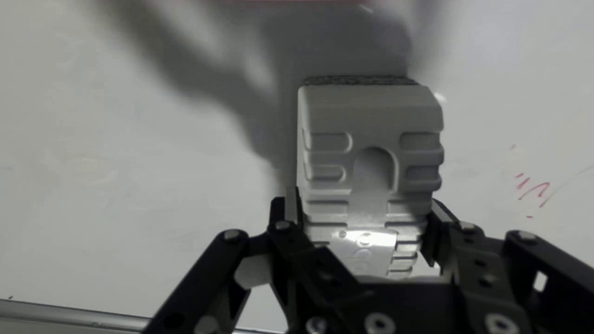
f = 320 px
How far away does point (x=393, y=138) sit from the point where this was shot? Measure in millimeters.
Roughly 129 mm
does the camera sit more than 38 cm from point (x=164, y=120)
No
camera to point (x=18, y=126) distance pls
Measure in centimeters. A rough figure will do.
Roughly 17 cm
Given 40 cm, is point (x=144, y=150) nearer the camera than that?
Yes
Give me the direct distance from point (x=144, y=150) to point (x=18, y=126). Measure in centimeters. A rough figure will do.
Roughly 6 cm
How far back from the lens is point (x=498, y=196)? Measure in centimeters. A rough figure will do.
Roughly 21 cm
